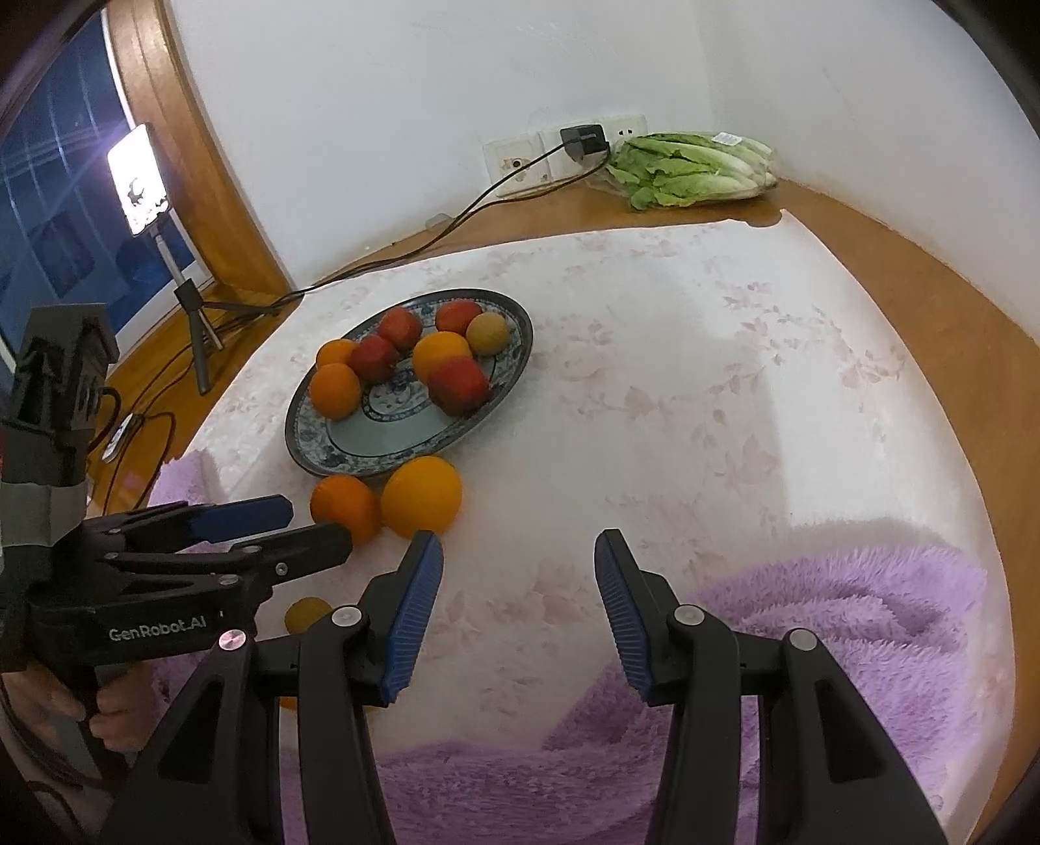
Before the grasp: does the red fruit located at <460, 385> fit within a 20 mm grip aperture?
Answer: Nope.
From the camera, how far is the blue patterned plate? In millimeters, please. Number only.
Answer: 230
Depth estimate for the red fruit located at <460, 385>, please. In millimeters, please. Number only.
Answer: 201
